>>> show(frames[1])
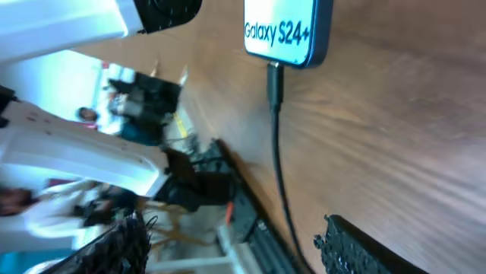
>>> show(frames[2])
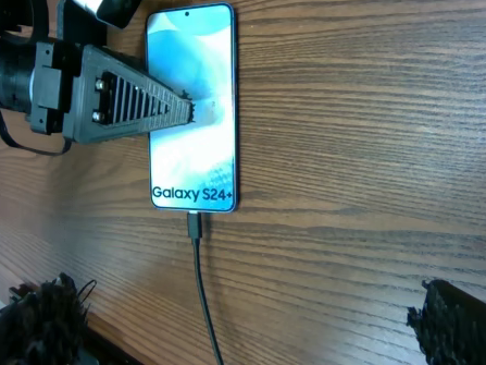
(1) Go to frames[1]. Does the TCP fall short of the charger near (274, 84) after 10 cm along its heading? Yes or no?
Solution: No
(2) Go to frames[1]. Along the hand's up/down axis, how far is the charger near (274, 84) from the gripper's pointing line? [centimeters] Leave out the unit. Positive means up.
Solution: 4.2
